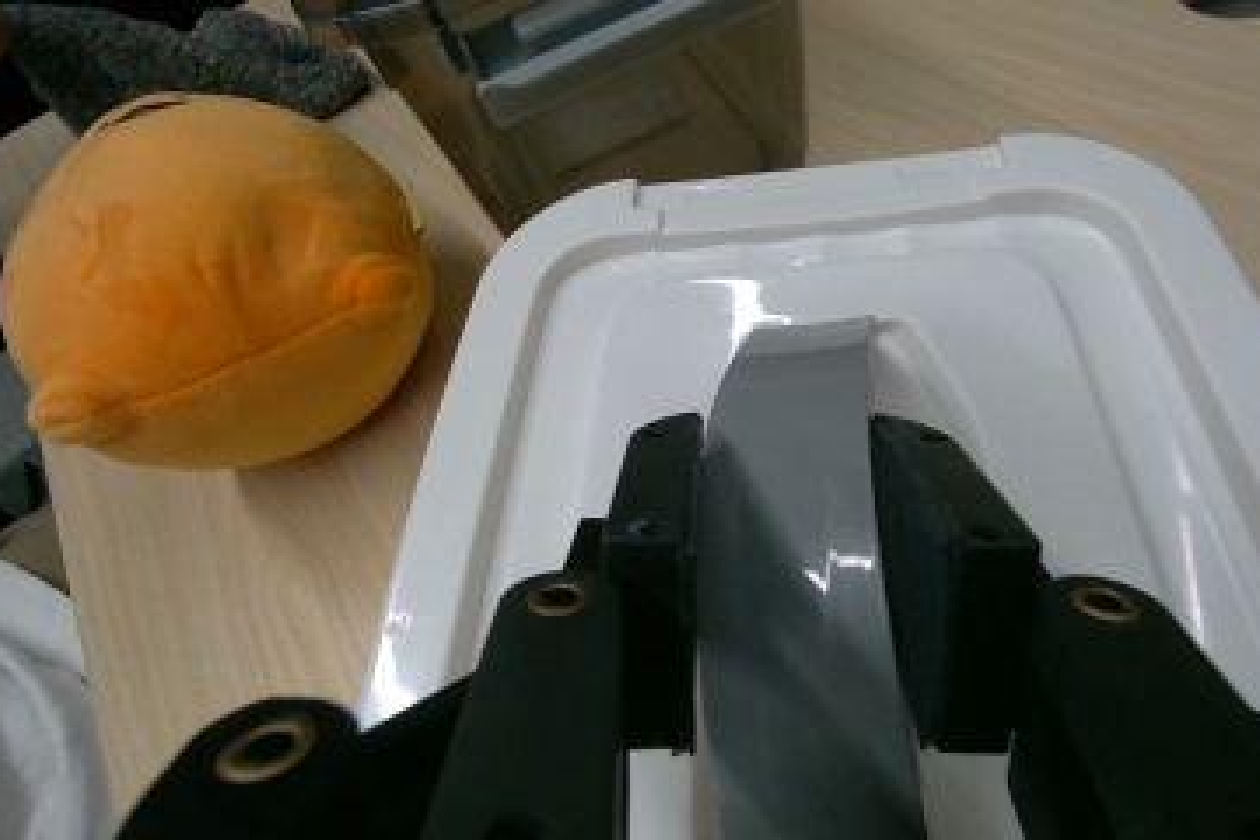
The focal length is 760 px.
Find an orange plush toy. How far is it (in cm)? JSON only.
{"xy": [218, 285], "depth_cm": 21.8}
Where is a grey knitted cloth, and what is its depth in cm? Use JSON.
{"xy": [99, 57], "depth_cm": 40.1}
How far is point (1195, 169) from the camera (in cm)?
27.2
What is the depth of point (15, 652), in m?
0.353
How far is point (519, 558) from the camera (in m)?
0.141
